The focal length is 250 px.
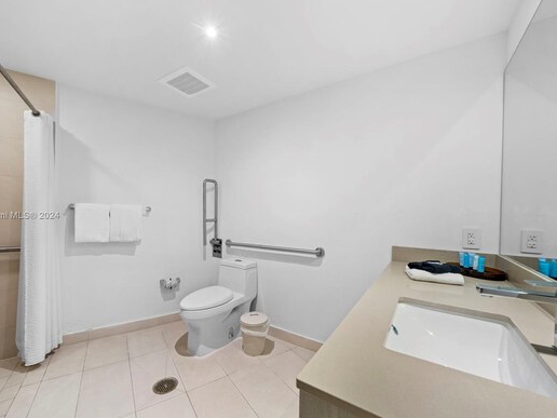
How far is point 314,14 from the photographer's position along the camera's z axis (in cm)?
129

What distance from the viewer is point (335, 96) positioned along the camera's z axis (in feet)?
6.38

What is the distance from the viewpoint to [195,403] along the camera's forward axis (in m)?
1.36

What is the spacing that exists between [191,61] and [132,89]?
70 centimetres

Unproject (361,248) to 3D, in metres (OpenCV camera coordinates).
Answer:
(0.58, 0.29, 1.80)

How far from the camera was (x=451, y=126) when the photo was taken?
1530mm

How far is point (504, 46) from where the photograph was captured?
1.43 meters

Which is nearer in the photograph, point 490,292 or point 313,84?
point 490,292

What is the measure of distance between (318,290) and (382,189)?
2.94ft

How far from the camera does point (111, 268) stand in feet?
6.88

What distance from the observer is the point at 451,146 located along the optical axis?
153 cm

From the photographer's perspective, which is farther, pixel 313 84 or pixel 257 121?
pixel 257 121

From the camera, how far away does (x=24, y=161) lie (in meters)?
1.64

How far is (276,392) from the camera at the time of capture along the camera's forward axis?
148cm

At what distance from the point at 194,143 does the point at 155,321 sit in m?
1.81

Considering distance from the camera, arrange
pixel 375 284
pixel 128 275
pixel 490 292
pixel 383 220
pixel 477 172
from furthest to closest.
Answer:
pixel 128 275 → pixel 383 220 → pixel 477 172 → pixel 375 284 → pixel 490 292

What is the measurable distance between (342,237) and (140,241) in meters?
1.80

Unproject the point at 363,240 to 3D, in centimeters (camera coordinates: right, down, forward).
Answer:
(59, 23, 179)

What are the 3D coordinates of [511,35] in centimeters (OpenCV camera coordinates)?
(119, -89, 137)

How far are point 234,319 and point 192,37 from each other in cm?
204

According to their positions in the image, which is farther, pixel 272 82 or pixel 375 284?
pixel 272 82

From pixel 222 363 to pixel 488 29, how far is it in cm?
259

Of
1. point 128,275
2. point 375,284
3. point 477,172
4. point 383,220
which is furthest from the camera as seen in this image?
point 128,275
